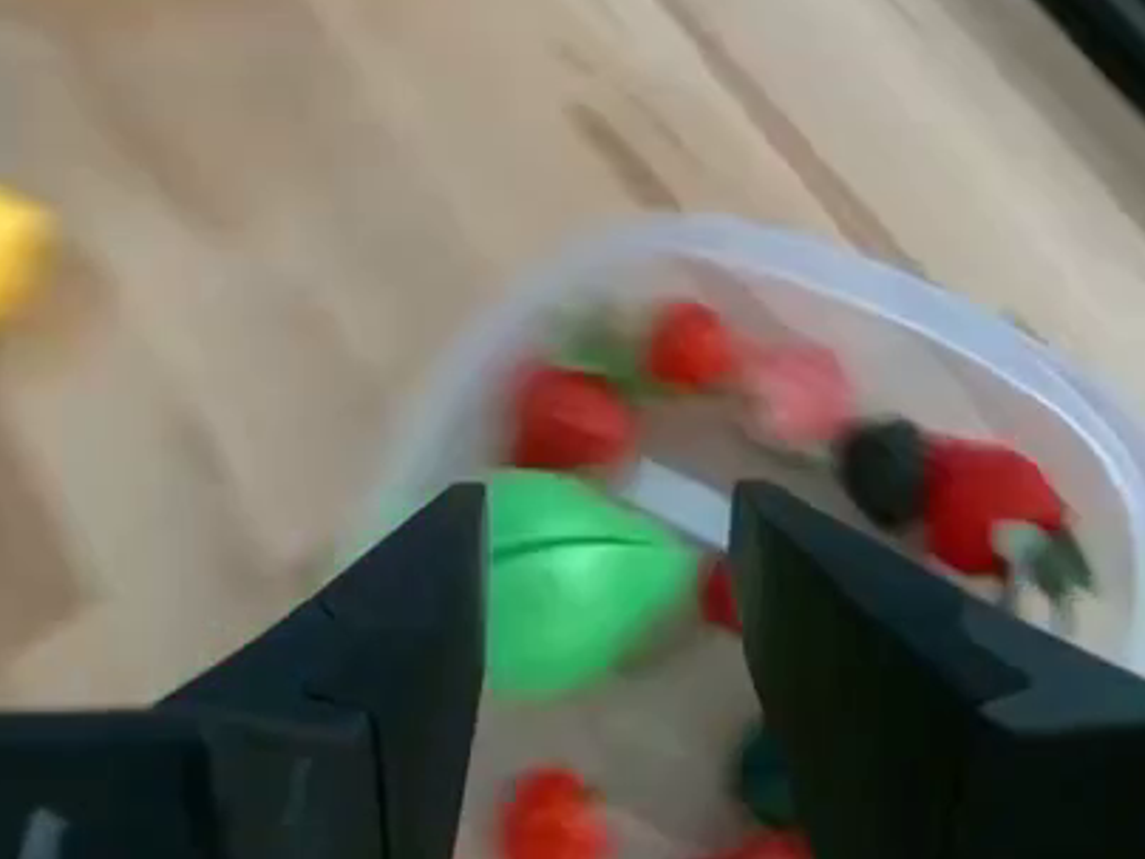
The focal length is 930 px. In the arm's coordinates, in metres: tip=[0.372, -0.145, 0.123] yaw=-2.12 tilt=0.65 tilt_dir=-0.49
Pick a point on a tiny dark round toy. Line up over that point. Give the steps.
Tiny dark round toy: at (877, 449)
Going straight down, the gripper lands at: (605, 578)
Offset right in the image ≈ 0.066 m
Offset up in the image ≈ 0.032 m
Image right, in the arm's axes = (cos(yaw), sin(yaw)) = (cos(-2.12), sin(-2.12)) = (-0.522, -0.853)
Image up, in the arm's axes = (-sin(yaw), cos(yaw)) = (0.853, -0.522)
Move = offset right · image right + offset up · image up = 0.066 · (-0.522, -0.853) + 0.032 · (0.853, -0.522) = (-0.007, -0.073) m
New position = tip + move = (0.372, -0.145) + (-0.007, -0.073) = (0.365, -0.218) m
Length of the move = √((-0.007)² + (-0.073)²) = 0.073 m
Already lined up (within 0.02 m)? 0.073 ≥ 0.02, so no
